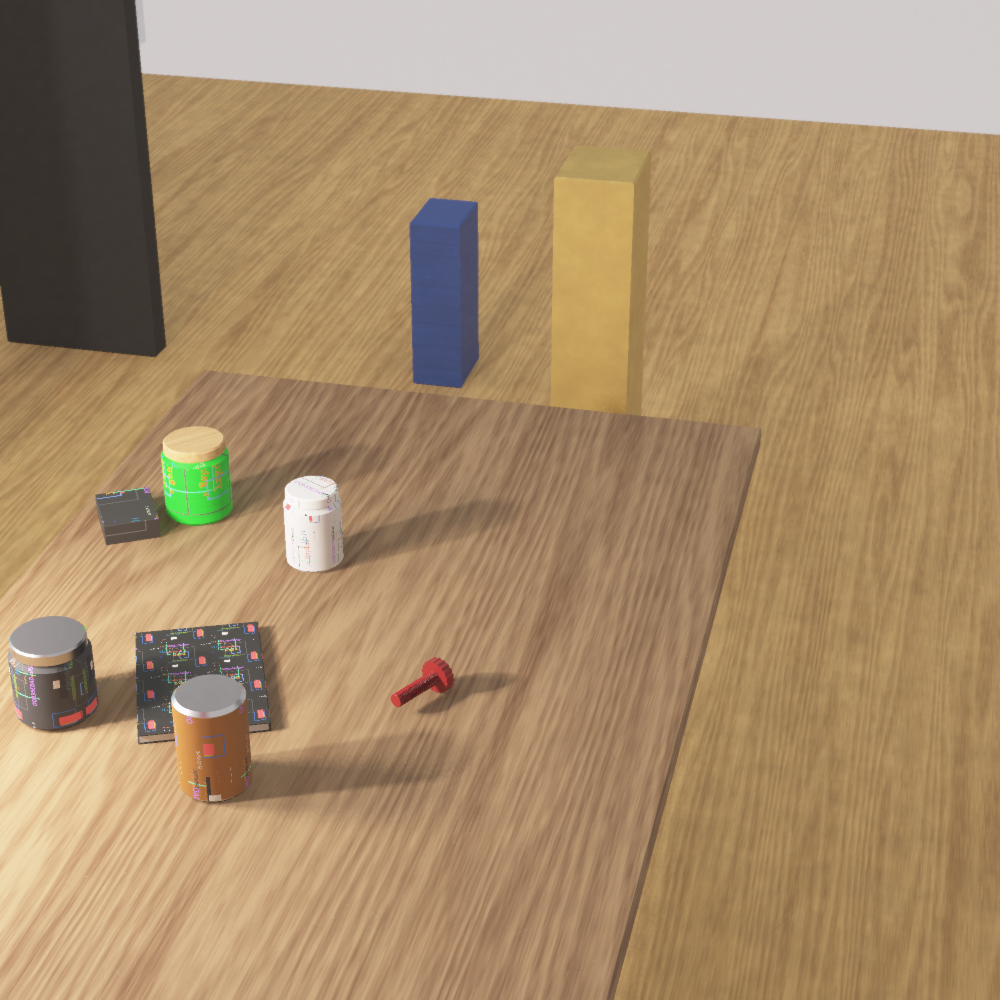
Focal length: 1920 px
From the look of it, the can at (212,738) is 189 cm from the camera.
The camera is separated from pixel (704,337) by 479 cm.
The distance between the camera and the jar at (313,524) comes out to 229 cm.
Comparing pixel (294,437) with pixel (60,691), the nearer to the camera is pixel (60,691).
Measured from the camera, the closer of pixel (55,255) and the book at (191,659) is the book at (191,659).
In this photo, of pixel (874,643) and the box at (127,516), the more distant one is pixel (874,643).
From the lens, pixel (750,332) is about 482 cm away.
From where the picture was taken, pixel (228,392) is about 277 cm away.
